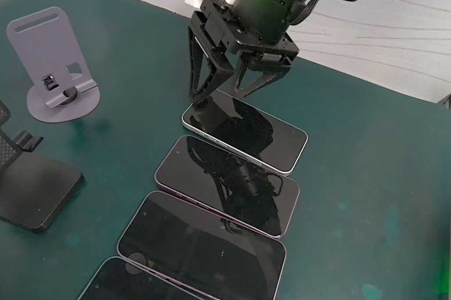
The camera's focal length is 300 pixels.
longest extent of the purple-edged phone at (249, 194) - 149 mm
the purple-edged phone at (249, 194) z distance from camera - 314 mm
